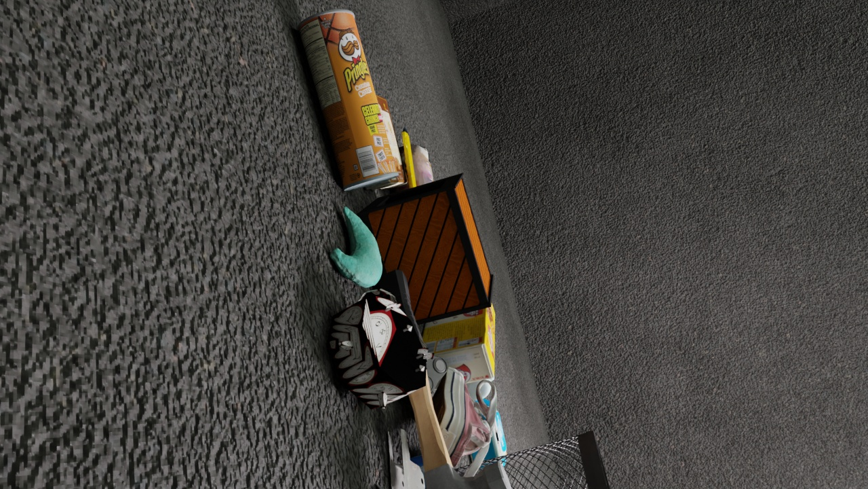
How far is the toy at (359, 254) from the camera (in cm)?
75.4
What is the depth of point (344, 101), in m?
0.769
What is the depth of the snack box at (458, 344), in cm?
104.2
